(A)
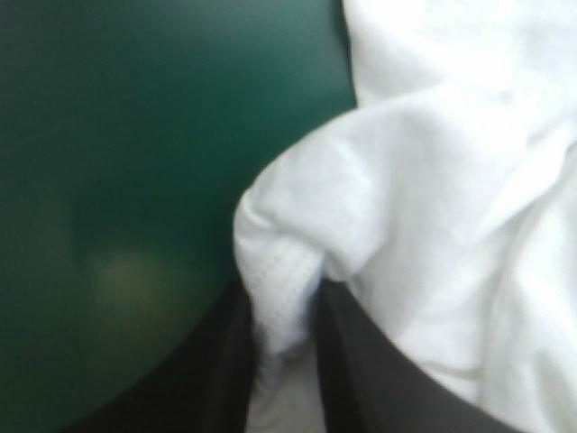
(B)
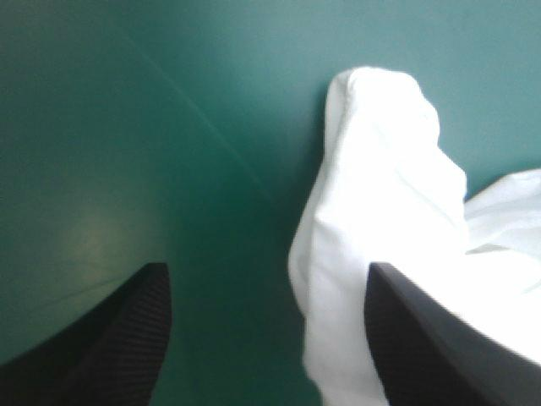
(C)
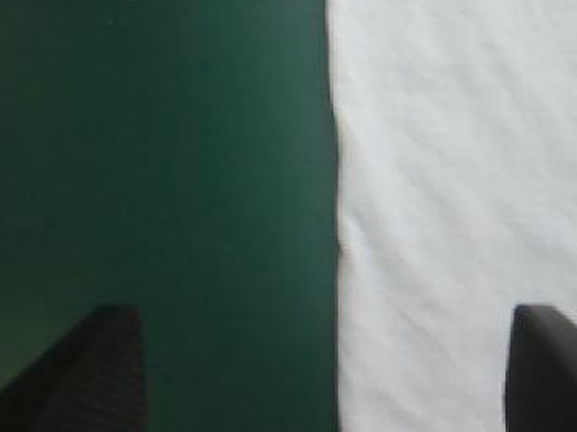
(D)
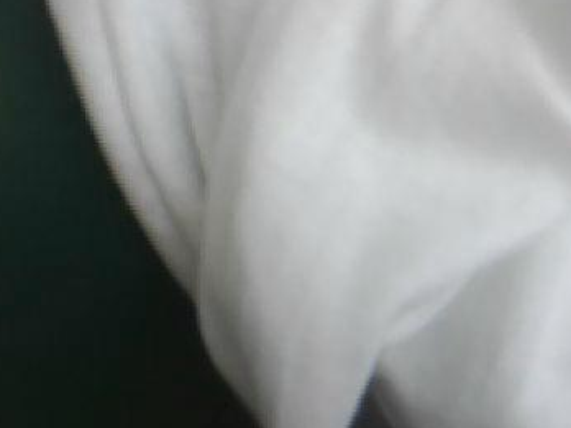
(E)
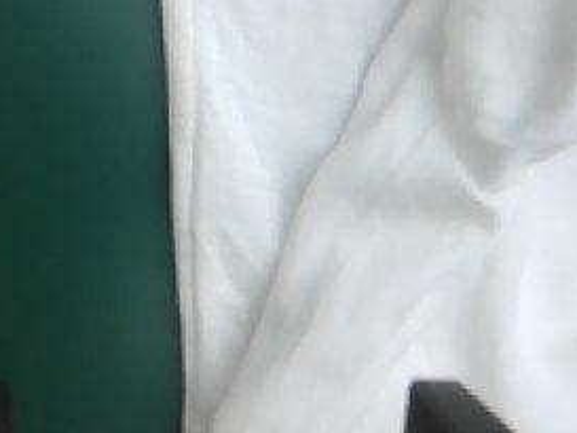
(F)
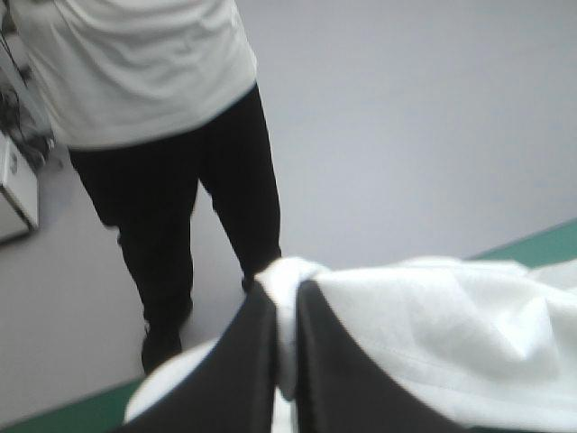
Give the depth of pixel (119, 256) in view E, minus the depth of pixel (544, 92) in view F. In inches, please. -72.2 in
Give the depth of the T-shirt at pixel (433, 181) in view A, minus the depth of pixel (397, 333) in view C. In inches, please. -7.7 in
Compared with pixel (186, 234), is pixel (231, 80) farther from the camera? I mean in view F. no
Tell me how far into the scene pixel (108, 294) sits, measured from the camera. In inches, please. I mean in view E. approx. 9.0 in
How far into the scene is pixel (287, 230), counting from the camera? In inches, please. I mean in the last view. approx. 63.7 in
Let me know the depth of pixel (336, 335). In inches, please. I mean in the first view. approx. 3.5 in
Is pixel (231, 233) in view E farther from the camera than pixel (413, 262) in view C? no
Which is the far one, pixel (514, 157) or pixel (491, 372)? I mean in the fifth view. pixel (491, 372)
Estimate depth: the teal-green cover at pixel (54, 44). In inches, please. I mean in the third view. approx. 12.8 in
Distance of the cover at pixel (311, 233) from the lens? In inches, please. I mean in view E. approx. 8.8 in
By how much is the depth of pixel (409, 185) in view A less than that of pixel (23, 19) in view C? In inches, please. 8.7 in
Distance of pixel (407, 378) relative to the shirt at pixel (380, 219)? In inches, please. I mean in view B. approx. 2.3 in
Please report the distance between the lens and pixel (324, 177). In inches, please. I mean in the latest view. approx. 71.5 in
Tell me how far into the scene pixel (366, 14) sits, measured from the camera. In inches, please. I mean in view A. approx. 3.9 in
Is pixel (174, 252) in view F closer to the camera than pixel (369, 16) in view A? no
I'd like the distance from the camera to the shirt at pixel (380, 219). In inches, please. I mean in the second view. approx. 5.5 in
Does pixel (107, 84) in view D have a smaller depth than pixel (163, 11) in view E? yes
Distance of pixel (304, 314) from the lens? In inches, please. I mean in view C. approx. 11.9 in
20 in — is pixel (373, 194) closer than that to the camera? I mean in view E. yes
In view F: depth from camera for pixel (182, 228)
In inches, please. approx. 42.3 in
